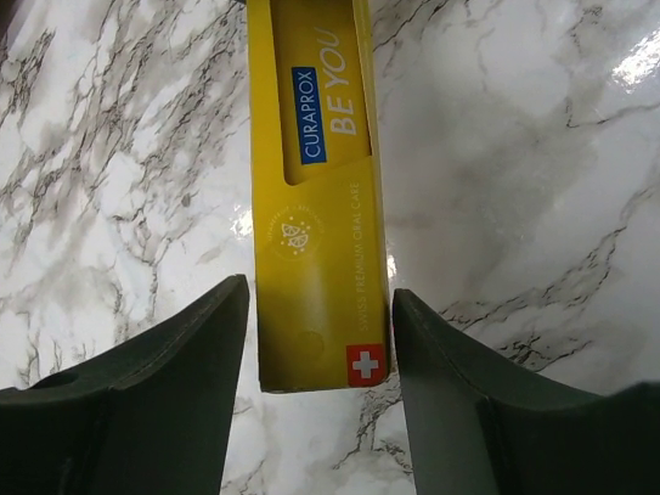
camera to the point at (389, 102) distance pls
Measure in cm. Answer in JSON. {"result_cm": 19.9}
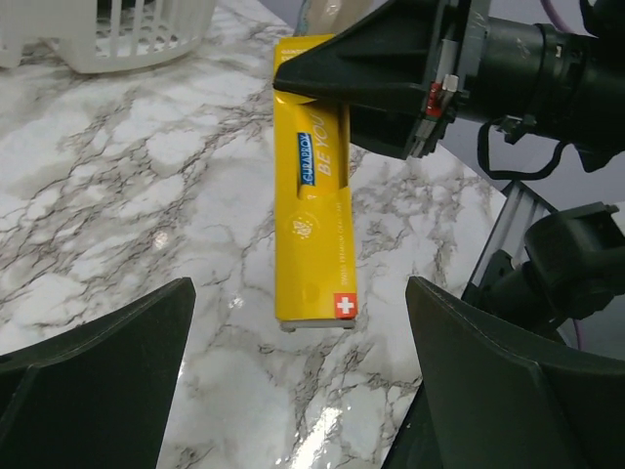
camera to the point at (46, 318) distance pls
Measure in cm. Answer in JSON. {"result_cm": 25.3}
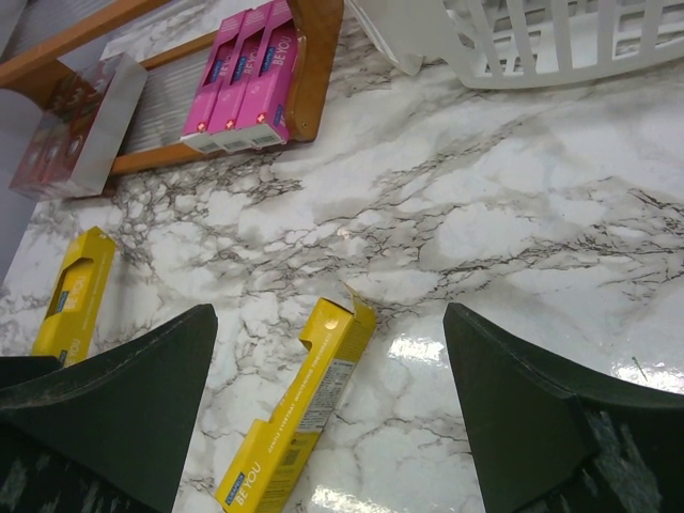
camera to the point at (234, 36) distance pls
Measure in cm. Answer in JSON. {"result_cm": 44.2}
